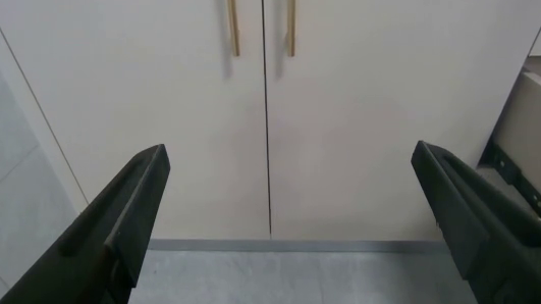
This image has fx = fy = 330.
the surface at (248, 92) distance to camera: 55.3 centimetres
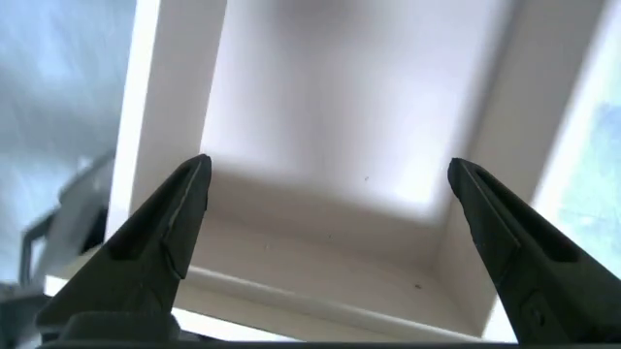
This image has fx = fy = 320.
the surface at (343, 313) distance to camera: 26.5 centimetres
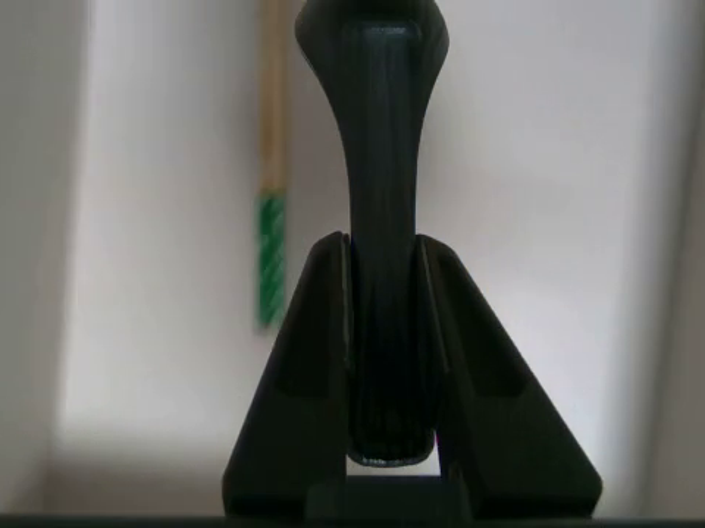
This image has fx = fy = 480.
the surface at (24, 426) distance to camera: 23.8 centimetres
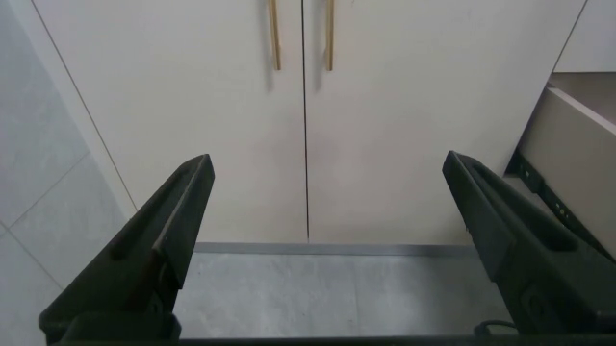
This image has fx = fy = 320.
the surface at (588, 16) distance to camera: 44.7 centimetres
